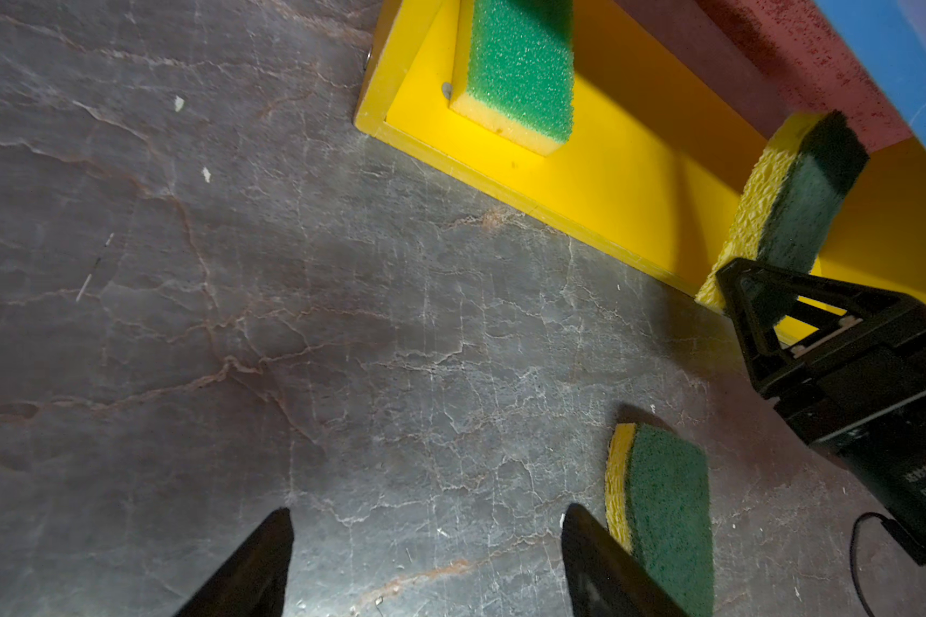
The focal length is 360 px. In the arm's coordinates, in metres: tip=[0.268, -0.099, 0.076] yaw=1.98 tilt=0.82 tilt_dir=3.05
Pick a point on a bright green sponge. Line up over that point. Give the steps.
Bright green sponge: at (522, 66)
Where the gripper would land: (355, 480)
Gap right in the image ≈ 0.072 m
Gap up in the image ≈ 0.194 m
Image right, in the arm's axes = (cos(yaw), sin(yaw)) = (cos(1.98), sin(1.98)) = (-0.398, 0.917)
Image up, in the arm's axes = (-sin(yaw), cos(yaw)) = (-0.917, -0.398)
Move = gap right · image right + gap up · image up = 0.072 · (-0.398, 0.917) + 0.194 · (-0.917, -0.398) = (-0.207, -0.011) m
Goal = tip + move = (0.268, -0.099) + (-0.207, -0.011) = (0.061, -0.110) m
Distance to move = √((-0.207)² + (-0.011)²) = 0.207 m
Already lined up (within 0.02 m)? 0.207 ≥ 0.02, so no
